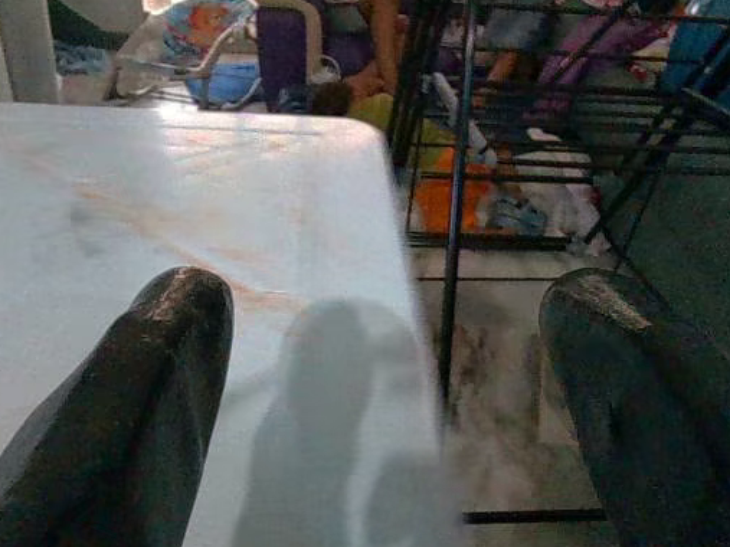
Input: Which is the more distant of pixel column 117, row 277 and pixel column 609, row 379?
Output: pixel column 117, row 277
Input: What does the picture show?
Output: Two dark gripper fingers are over the edge of a white, marble-patterned surface, with a black wire rack and a cluttered room beyond.
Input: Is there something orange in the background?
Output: Yes, there is an orange item behind the black bars.
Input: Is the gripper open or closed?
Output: The gripper is open.
